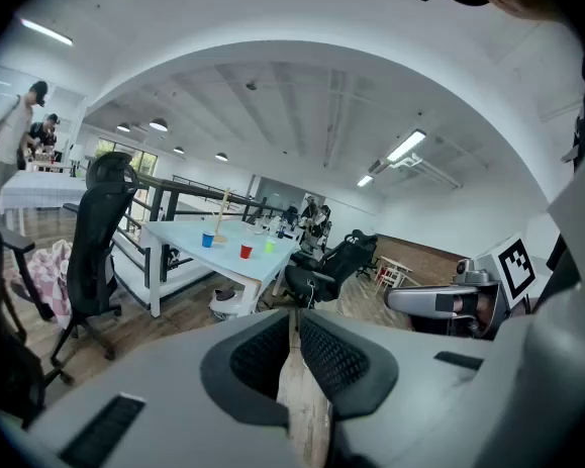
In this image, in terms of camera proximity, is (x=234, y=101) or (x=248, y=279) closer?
(x=248, y=279)

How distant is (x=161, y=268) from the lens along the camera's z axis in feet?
3.797

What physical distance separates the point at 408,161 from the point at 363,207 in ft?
11.181

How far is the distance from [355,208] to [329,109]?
3908 mm

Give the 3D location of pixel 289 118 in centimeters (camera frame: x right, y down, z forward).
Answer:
(-8.7, -324.6, 371.1)

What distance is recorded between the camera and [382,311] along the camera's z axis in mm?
2506

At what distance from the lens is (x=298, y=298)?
1.813m

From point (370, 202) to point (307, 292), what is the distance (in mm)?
5539

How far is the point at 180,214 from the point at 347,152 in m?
5.057

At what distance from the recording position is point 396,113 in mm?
2107

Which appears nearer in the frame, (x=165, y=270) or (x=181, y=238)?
(x=181, y=238)

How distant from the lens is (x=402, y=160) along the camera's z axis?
2.541 m

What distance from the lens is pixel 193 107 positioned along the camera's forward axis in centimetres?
347.4

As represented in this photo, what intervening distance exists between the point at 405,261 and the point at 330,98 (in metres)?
4.444

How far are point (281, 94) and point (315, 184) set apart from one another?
357.6 centimetres

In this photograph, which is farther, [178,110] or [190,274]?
[178,110]

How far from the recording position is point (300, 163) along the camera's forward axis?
5.841 m

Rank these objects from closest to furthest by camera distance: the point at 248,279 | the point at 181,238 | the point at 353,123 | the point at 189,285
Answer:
the point at 248,279
the point at 181,238
the point at 189,285
the point at 353,123

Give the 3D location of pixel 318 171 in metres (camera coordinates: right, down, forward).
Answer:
(1.050, -2.517, 5.828)

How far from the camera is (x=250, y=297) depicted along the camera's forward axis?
69.7 centimetres

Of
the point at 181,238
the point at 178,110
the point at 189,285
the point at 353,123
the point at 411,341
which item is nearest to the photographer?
the point at 411,341

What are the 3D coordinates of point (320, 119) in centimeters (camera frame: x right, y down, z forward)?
(72.6, -295.1, 337.8)

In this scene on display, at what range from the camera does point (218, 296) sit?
1339 millimetres
